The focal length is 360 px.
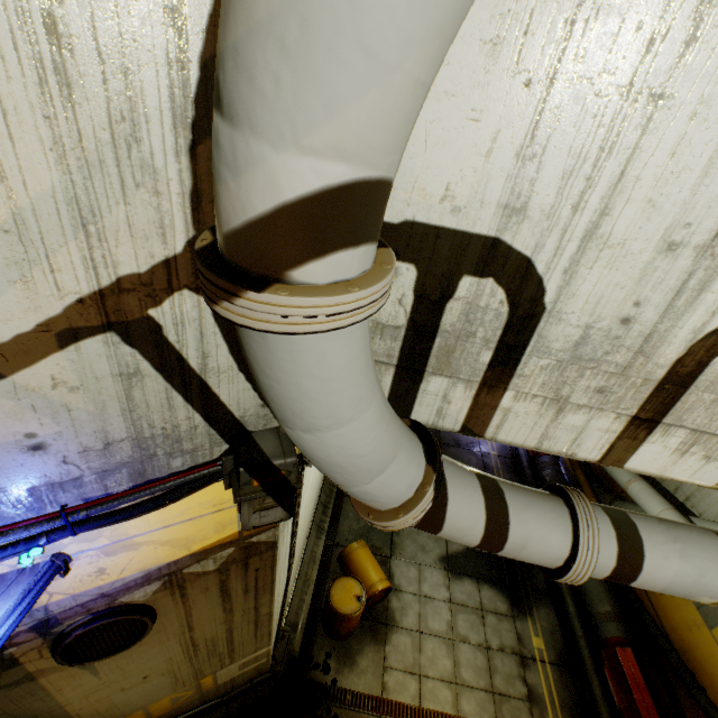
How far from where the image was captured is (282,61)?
2.29 ft

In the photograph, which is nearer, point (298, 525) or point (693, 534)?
point (693, 534)

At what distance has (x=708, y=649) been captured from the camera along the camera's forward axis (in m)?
6.95

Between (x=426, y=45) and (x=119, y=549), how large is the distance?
382 centimetres

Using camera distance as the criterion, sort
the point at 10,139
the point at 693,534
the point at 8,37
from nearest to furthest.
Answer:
the point at 8,37, the point at 10,139, the point at 693,534

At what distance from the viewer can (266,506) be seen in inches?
117

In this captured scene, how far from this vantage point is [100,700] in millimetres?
4230

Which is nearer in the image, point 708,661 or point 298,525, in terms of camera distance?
point 298,525

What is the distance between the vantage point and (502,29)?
59.4 inches

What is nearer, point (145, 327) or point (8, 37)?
point (8, 37)

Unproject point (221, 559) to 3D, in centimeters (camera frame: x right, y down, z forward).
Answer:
(-143, 209, 374)

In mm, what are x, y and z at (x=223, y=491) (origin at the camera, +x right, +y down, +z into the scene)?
(-1197, 1177, 3180)

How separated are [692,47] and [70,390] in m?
3.43

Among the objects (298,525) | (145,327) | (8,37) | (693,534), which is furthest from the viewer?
(298,525)

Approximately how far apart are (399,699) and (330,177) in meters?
9.32

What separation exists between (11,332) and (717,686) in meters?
11.5

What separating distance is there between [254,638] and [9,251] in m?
5.81

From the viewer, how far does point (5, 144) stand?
1445 millimetres

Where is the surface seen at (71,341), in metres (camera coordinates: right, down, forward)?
(-1.57, -0.09, 1.96)

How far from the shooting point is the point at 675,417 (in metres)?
2.37

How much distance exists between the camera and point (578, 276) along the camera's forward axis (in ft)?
6.52

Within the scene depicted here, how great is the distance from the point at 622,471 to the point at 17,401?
35.2 ft

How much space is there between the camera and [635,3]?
4.65 ft
